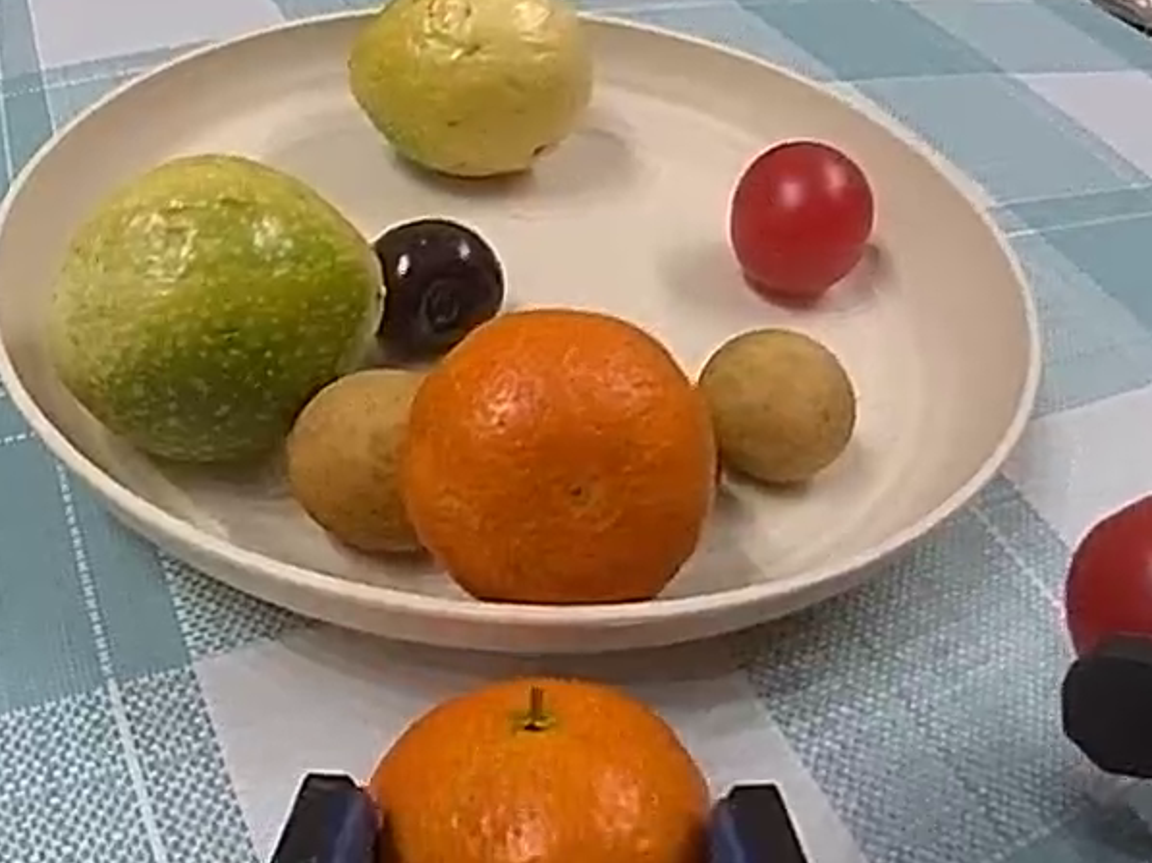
(1) Do you know how wide the orange at (554,458) is, in cm?
Solution: Probably around 3.9 cm.
(2) What's the spatial distance between the green fruit at (211,292) and the plate at (620,222), in cm?
Solution: Straight line: 11.9 cm.
(3) What depth would a depth sensor at the camera report for the plate, in cm?
Solution: 25.7 cm.
